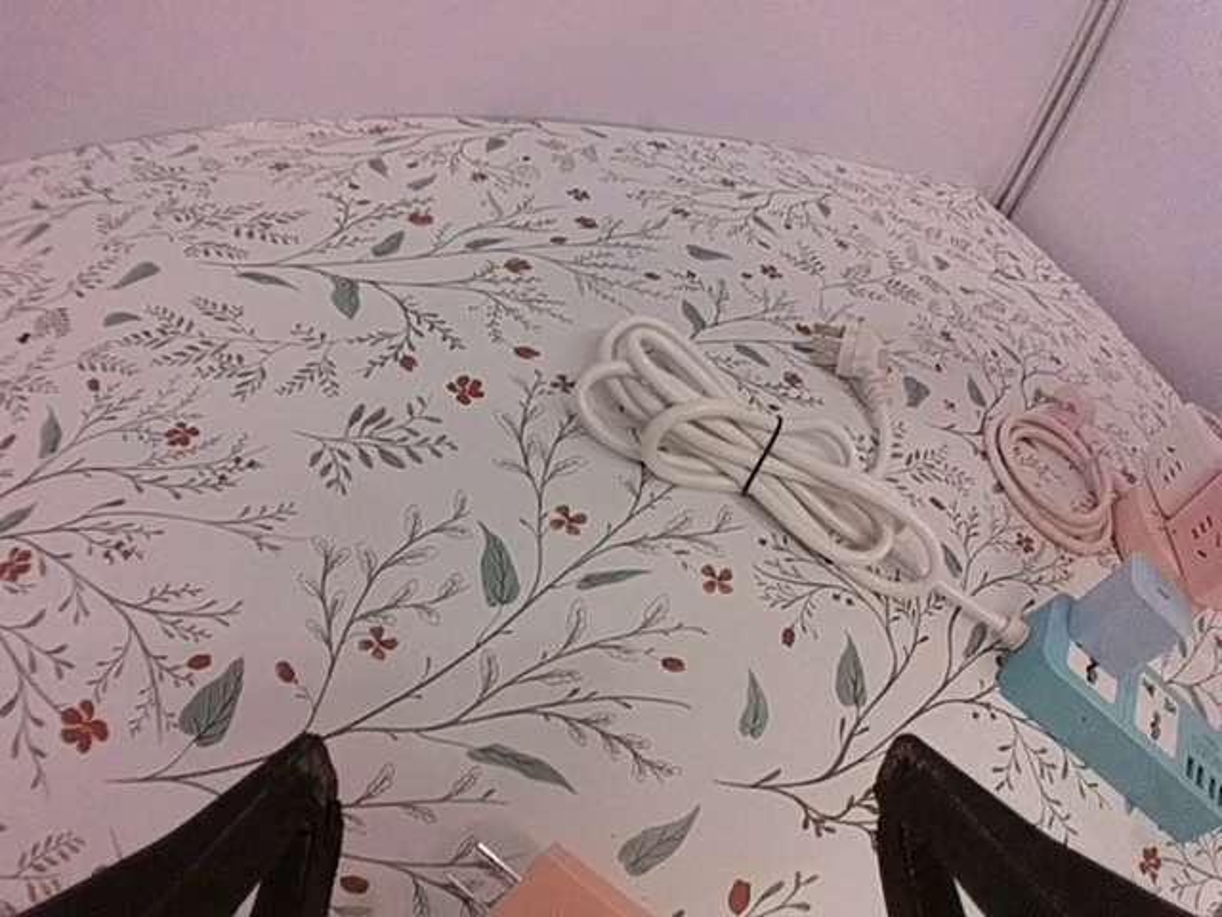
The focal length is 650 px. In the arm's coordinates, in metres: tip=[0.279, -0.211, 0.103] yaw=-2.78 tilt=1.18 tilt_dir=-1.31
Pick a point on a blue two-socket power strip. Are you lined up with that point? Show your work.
Blue two-socket power strip: at (1131, 726)
Where the gripper would land if lowered straight down: (526, 852)
Offset right in the image ~ 0.250 m
Offset up in the image ~ 0.022 m
Image right, in the arm's axes = (cos(yaw), sin(yaw)) = (cos(-2.78), sin(-2.78)) = (-0.935, -0.354)
Image up, in the arm's axes = (-sin(yaw), cos(yaw)) = (0.354, -0.935)
Move = offset right * image right + offset up * image up = 0.250 * (-0.935, -0.354) + 0.022 * (0.354, -0.935) = (-0.226, -0.109) m
Target = tip + move = (0.279, -0.211) + (-0.226, -0.109) = (0.053, -0.320) m
Distance to move = sqrt((-0.226)**2 + (-0.109)**2) = 0.251 m
Lined up (within 0.02 m)? 0.251 >= 0.02, so no
